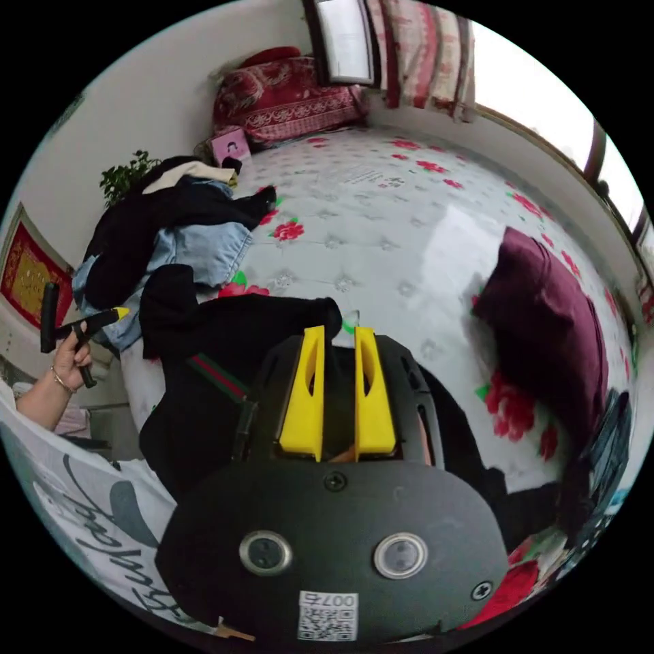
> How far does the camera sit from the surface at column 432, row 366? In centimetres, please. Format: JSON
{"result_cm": 32.0}
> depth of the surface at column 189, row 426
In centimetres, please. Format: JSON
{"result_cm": 28.8}
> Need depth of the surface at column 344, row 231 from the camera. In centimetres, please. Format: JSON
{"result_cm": 48.4}
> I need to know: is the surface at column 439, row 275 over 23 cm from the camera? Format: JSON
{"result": true}
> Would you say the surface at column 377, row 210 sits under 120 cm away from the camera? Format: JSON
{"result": true}
